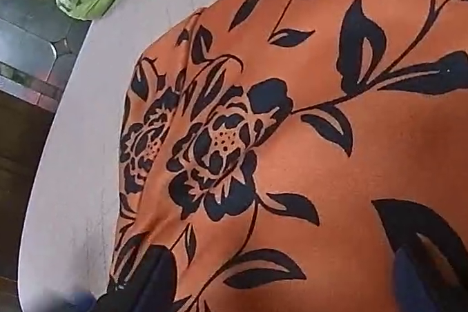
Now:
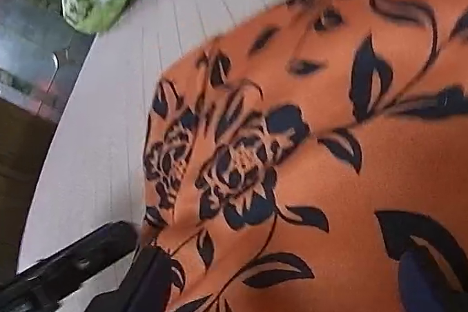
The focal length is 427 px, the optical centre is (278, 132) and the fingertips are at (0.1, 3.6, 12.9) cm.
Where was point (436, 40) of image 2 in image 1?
[434, 1]
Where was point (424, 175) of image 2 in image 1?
[422, 157]
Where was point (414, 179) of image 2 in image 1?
[412, 162]
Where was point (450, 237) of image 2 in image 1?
[452, 230]
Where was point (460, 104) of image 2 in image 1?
[464, 73]
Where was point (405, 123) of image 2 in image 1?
[401, 96]
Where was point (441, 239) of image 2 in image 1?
[441, 233]
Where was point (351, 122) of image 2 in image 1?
[339, 96]
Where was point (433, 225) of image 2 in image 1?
[433, 216]
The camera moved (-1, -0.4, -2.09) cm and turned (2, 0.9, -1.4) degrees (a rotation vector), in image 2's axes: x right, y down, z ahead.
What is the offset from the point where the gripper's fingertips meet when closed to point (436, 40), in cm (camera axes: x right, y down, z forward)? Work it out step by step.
Match in image 1: (434, 1)
Lens distortion: too large to triangulate
Depth by eye ≈ 15.8 cm
Right of the camera ≈ 6.3 cm
Down from the camera ≈ -3.7 cm
From the fingertips = (right, down, depth) - fingertips = (6.3, -3.7, 15.8) - (0.1, 3.6, 12.9) = (6.2, -7.3, 2.9) cm
Is that point where the fingertips would close? no
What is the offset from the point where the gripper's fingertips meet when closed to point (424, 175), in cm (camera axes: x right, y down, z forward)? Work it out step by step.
Match in image 1: (422, 157)
Lens distortion: small
Without the rotation = (422, 157) rotated by (-2, -0.9, 1.4) degrees = (414, 175)
Parallax in x = 414 - 424 = -10 px
Pixels from centre = 414 - 278 = 136 px
Depth = (focal length · move right - pixels from centre · move ahead) / parallax = (427 · (-1) - 136 · (-2.09)) / (-10) = (-427 - (-284.24)) / (-10) = -142.76 / (-10) = 14.3 cm
Right of the camera ≈ 5.1 cm
Down from the camera ≈ 1.5 cm
From the fingertips = (right, down, depth) - fingertips = (5.1, 1.5, 14.3) - (0.1, 3.6, 12.9) = (5.0, -2.1, 1.4) cm
Is that point where the fingertips would close? no
